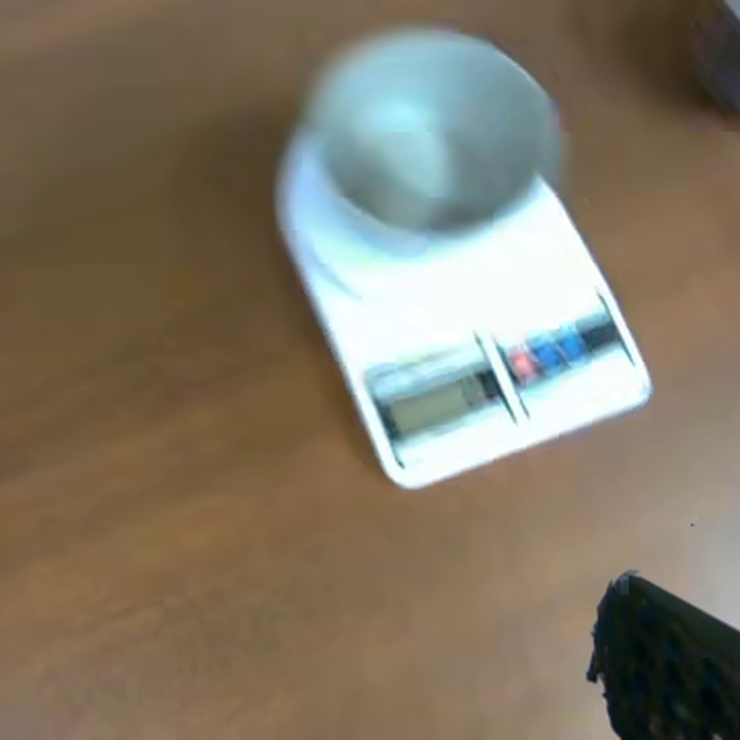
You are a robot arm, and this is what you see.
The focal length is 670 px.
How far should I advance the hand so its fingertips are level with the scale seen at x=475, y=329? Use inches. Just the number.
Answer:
10.3
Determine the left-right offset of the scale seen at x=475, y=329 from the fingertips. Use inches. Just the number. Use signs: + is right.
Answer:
3.8
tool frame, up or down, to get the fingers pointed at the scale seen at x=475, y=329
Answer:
down
